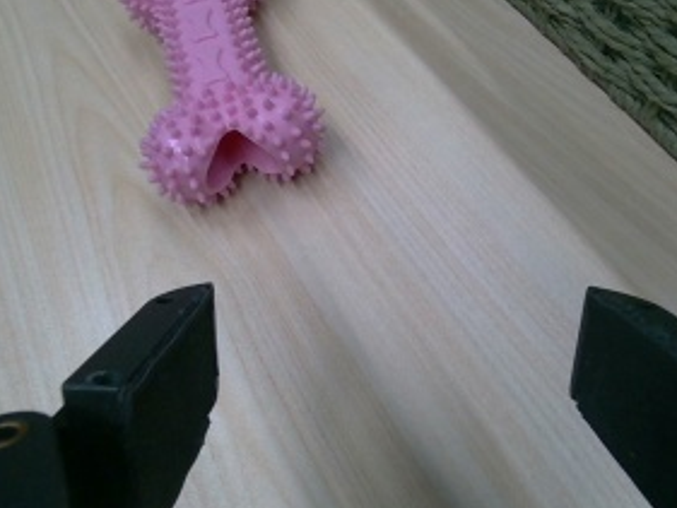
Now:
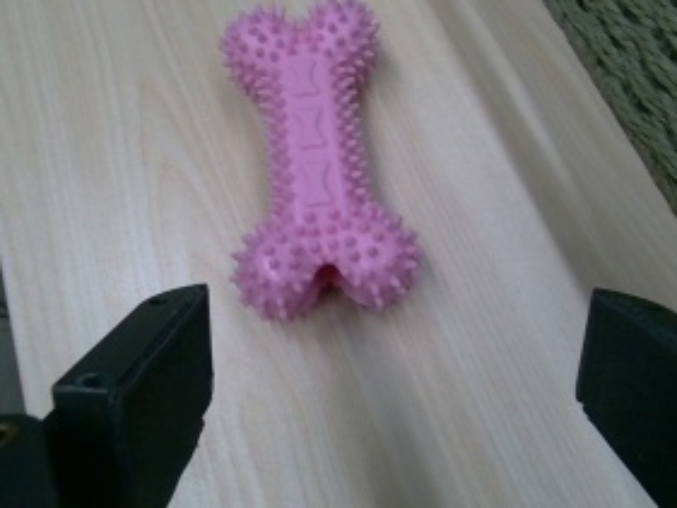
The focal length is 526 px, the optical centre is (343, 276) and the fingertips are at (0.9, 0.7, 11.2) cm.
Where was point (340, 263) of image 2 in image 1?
[241, 125]
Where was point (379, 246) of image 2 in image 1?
[274, 100]
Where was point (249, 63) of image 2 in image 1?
out of view
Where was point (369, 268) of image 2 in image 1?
[267, 120]
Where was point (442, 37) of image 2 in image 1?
out of view
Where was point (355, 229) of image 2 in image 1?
[250, 93]
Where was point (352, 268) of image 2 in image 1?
[251, 124]
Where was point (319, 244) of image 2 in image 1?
[218, 112]
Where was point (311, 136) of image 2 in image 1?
[203, 30]
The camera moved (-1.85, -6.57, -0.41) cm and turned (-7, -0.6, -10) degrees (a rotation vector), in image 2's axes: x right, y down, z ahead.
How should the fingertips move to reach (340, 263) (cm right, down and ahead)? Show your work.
Match in image 1: (241, 125)
Lens distortion: small
Corrected for the turn = (241, 125) rotated by (7, 0.6, 10) degrees = (277, 37)
Parallax in y = 37 - 263 = -226 px
Pixels from centre = 37 - 276 = -239 px
Depth = (focal length × move down - pixels from centre × move ahead) / parallax = (526 × (-6.57) - (-239) × (-0.41)) / (-226) = (-3455.82 - 97.99) / (-226) = -3553.81 / (-226) = 15.7 cm
Right of the camera = (x - centre x) × depth / focal length = (340 - 343) × 15.7 / 526 = -0.1 cm
Down from the camera = (y - centre y) × depth / focal length = (263 - 276) × 15.7 / 526 = -0.4 cm
From the fingertips = (right, down, depth) - fingertips = (-0.1, -0.4, 15.7) - (0.9, 0.7, 11.2) = (-1.0, -1.1, 4.5) cm
Between the fingers? no
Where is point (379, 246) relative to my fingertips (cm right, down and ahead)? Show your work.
Match in image 1: (274, 100)
Lens distortion: small
Corrected for the turn = (274, 100) rotated by (7, 0.6, 10) degrees = (315, 16)
Parallax in y = 16 - 246 = -230 px
Pixels from centre = 16 - 276 = -260 px
Depth = (focal length × move down - pixels from centre × move ahead) / parallax = (526 × (-6.57) - (-260) × (-0.41)) / (-230) = (-3455.82 - 106.6) / (-230) = -3562.42 / (-230) = 15.5 cm
Right of the camera = (x - centre x) × depth / focal length = (379 - 343) × 15.5 / 526 = 1.1 cm
Down from the camera = (y - centre y) × depth / focal length = (246 - 276) × 15.5 / 526 = -0.9 cm
From the fingertips = (right, down, depth) - fingertips = (1.1, -0.9, 15.5) - (0.9, 0.7, 11.2) = (0.2, -1.6, 4.3) cm
Between the fingers? no
